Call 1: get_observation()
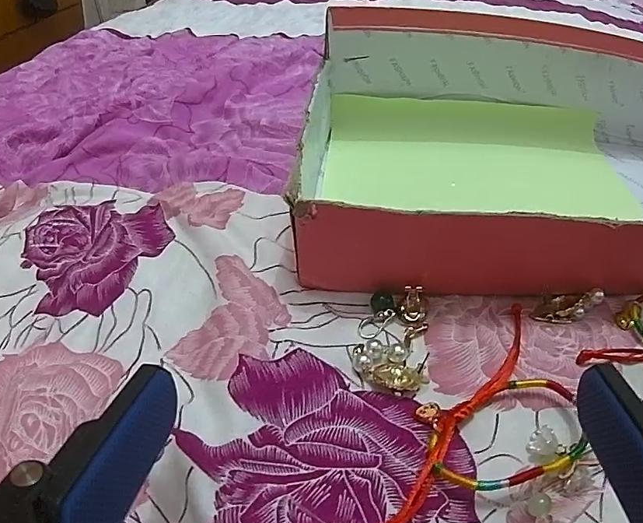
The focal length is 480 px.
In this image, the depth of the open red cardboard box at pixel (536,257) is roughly 0.182 m.
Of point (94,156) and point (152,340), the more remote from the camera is point (94,156).
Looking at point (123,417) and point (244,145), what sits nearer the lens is point (123,417).
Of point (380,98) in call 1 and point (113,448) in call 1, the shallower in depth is point (113,448) in call 1.
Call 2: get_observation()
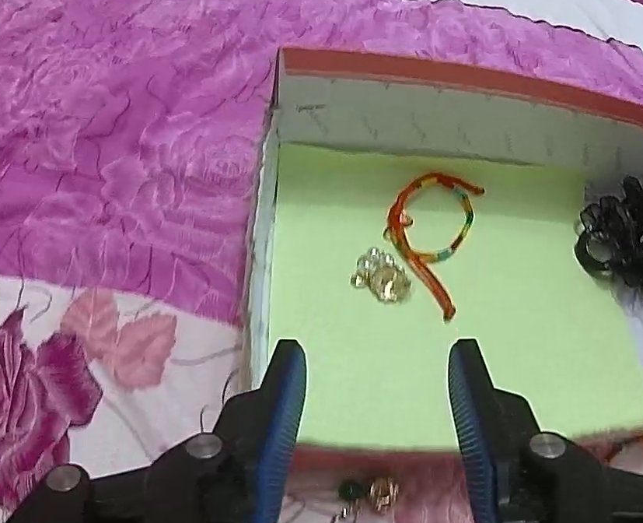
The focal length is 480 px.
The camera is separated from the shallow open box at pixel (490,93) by 0.214 m.
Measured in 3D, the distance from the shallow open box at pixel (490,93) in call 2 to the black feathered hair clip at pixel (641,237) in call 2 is 0.118 m.
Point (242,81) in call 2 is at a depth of 0.314 m.
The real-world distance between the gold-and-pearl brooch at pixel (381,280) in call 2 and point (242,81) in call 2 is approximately 0.180 m.
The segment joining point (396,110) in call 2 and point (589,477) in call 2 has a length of 0.198 m.
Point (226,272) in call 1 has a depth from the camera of 0.211 m.
